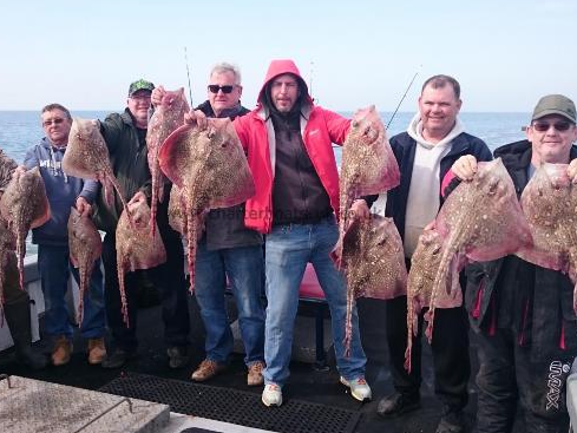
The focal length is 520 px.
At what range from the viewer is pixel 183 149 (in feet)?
13.0

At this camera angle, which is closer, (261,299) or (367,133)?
(367,133)

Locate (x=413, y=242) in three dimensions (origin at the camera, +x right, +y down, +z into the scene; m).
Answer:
(0.94, 0.19, 3.95)

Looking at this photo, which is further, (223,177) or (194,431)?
(223,177)

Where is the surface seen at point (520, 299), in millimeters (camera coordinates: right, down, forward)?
(1431, 508, 3265)

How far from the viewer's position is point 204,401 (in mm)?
4638

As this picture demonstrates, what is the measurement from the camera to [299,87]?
4185 mm

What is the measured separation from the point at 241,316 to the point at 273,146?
1.65 metres

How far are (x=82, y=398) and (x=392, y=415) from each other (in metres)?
2.45

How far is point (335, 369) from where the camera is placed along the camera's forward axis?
16.9 feet

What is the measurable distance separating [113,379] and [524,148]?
4157mm

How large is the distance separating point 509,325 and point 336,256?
1237 mm

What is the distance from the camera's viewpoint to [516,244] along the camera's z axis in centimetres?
301

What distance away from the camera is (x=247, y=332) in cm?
482

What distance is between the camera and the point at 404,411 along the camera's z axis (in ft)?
14.5

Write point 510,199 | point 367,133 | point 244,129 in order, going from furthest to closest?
point 244,129 > point 367,133 > point 510,199

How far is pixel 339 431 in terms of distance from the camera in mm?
4193

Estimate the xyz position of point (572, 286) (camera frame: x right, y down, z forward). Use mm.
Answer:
(1682, 412, 3143)

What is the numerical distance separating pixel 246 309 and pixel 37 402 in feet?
6.16

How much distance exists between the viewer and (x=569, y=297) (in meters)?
3.15

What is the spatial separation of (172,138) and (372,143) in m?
1.48

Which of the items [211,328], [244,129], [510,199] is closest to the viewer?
[510,199]

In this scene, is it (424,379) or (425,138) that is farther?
(424,379)
